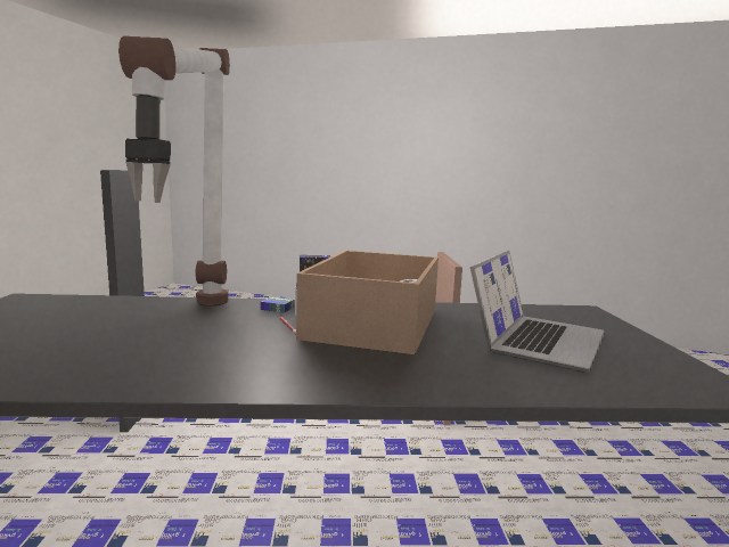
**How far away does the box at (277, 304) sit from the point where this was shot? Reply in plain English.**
Depth: 145 cm.

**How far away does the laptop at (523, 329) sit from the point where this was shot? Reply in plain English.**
Depth: 132 cm.

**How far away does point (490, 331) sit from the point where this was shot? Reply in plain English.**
Depth: 119 cm.

